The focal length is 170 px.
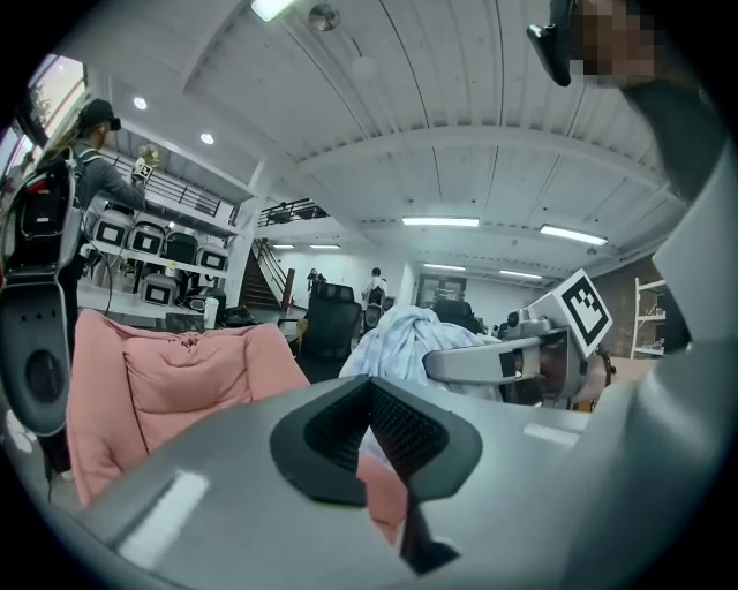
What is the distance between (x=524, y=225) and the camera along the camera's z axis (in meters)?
2.54

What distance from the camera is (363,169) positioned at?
7.623 ft

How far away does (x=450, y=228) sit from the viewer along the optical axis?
11.059 ft

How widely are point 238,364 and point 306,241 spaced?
5.64m

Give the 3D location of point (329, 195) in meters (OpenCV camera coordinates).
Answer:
(-0.772, -1.921, 3.092)

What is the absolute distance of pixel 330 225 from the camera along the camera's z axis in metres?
4.52

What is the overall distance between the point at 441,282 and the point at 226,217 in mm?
7415

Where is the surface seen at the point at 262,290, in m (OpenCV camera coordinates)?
(-3.213, -0.078, 4.783)

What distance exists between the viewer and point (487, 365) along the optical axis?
0.12 meters

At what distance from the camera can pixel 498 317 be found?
4.51 meters

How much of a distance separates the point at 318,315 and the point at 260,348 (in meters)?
1.20

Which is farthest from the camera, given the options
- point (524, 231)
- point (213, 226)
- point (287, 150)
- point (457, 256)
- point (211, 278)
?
point (457, 256)

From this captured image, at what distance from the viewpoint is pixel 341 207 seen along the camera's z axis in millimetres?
3509

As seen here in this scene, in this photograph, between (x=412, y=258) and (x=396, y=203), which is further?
(x=412, y=258)

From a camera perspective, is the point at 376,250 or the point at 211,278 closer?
the point at 211,278

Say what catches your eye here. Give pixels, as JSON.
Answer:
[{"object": "cloth", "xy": [404, 340]}, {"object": "pink seat", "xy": [173, 379]}]

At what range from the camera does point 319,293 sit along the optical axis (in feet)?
5.88

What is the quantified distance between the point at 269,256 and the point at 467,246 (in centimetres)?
632.0
